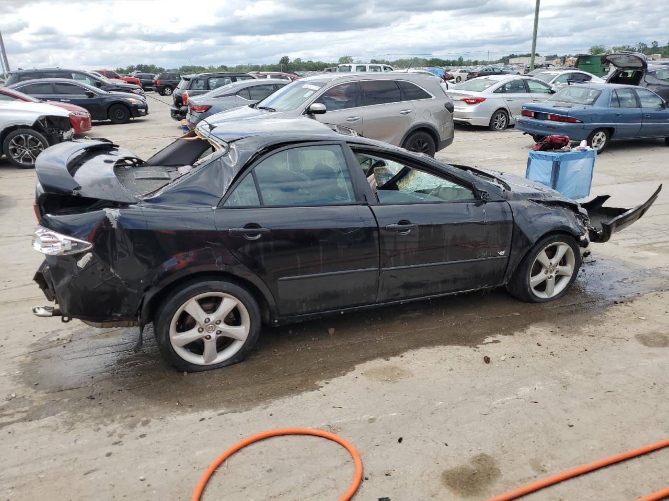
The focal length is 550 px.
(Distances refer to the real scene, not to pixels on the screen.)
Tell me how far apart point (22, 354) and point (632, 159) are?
39.7ft

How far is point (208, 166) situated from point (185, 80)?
49.7ft

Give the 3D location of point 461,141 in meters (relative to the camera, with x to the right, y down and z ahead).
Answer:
(3.20, -2.75, 13.93)

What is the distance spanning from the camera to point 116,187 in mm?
3641

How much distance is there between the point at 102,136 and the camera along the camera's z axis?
49.4ft

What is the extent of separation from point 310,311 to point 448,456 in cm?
145

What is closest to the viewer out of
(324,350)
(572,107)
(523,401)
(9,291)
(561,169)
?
(523,401)

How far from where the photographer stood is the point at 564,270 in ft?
16.0

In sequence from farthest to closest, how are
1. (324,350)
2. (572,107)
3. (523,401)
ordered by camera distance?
(572,107) > (324,350) > (523,401)

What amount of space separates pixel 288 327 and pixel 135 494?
1.96 meters

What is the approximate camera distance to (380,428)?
3217 millimetres

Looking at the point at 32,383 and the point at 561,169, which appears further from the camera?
the point at 561,169

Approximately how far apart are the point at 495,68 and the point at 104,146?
42.4 meters

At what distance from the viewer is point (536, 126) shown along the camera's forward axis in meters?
11.9

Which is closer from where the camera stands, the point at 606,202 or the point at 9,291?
the point at 9,291

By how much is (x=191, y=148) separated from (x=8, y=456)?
2868mm

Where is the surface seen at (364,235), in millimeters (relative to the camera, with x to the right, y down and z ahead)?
(212, -111, 3959)

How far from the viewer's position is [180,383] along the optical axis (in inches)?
144

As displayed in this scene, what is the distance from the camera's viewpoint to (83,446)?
307 centimetres

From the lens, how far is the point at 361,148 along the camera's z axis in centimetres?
420

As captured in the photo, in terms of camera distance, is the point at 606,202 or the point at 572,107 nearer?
the point at 606,202

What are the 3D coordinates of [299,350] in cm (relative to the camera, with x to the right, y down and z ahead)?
(-26, 75, 411)

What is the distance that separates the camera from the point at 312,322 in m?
4.58
